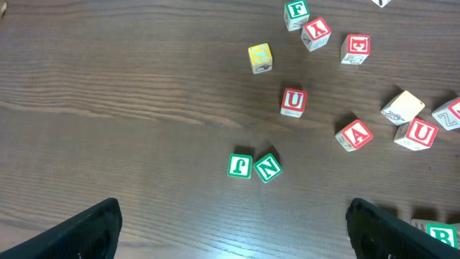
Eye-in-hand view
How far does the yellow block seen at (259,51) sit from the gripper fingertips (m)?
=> approx. 0.293 meters
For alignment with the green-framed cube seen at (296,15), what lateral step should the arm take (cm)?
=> right by 9.7 centimeters
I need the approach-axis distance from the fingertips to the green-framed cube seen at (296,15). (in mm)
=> approx. 317 millimeters
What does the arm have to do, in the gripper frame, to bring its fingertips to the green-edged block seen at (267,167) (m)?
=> right by 0.048 meters; down by 0.109 meters; forward by 0.184 meters
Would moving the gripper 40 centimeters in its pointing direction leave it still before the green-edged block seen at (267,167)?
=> no
